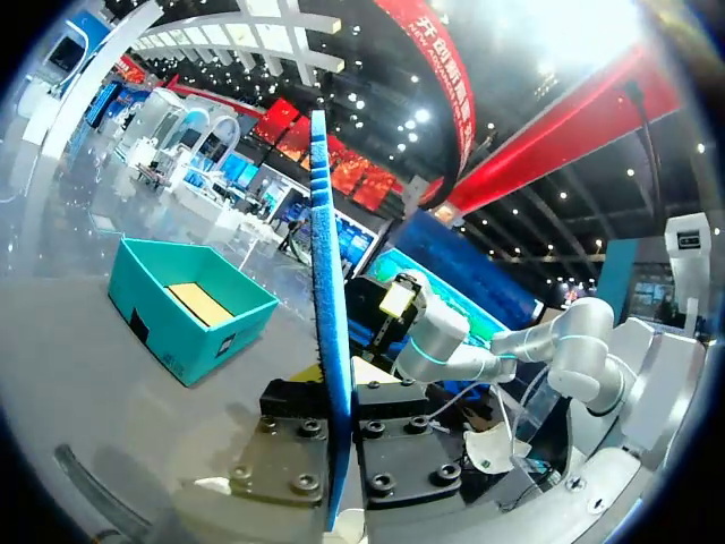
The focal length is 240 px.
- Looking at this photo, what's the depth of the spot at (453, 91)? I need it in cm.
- approximately 321.1 cm
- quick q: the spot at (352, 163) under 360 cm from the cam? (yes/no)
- no
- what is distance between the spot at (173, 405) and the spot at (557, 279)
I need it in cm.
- approximately 911.9 cm
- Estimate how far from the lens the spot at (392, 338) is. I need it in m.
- approximately 0.313 m
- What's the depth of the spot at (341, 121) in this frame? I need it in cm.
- approximately 619.1 cm
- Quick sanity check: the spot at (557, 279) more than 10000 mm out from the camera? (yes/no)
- no
